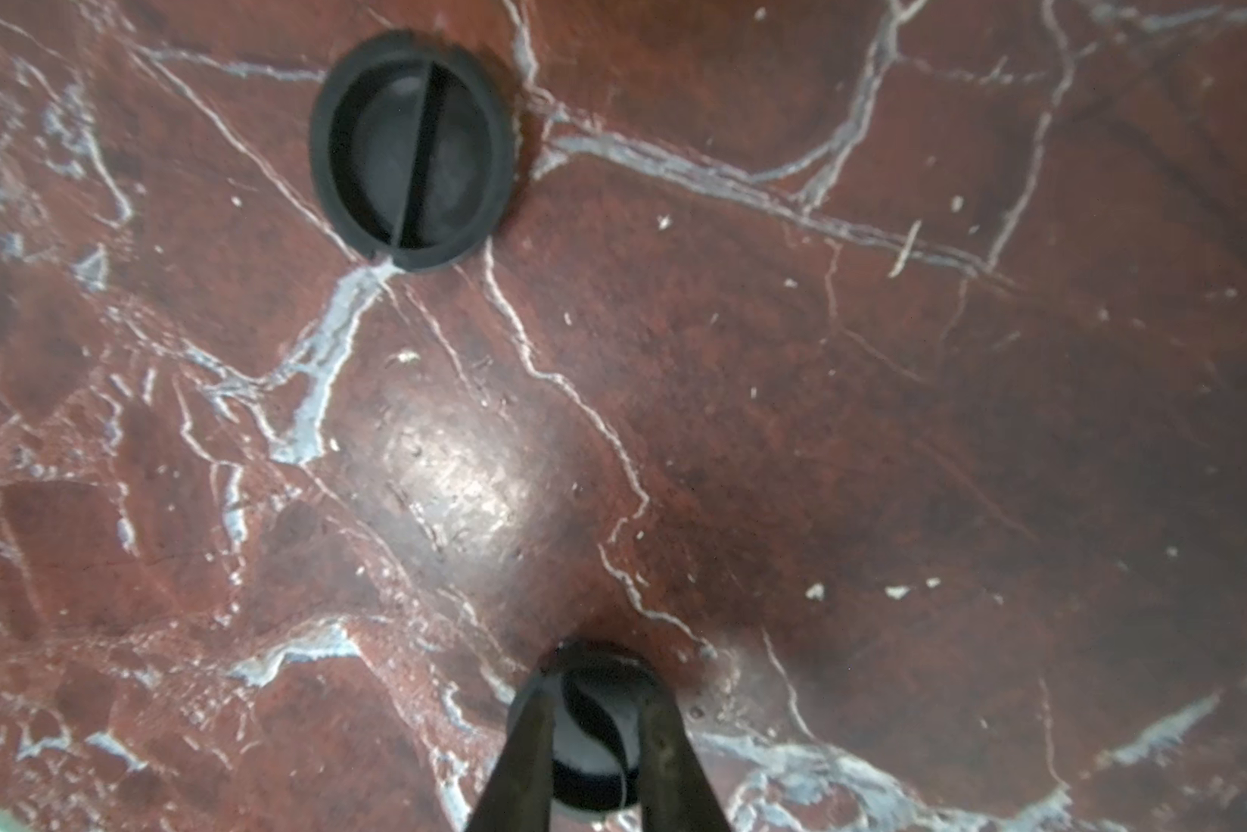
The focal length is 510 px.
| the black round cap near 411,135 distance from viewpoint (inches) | 3.5 |
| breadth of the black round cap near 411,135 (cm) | 3.6 |
